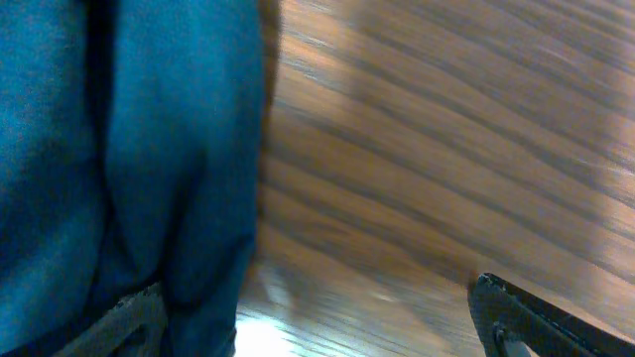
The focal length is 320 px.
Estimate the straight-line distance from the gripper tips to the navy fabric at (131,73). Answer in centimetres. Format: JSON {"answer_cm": 8.1}
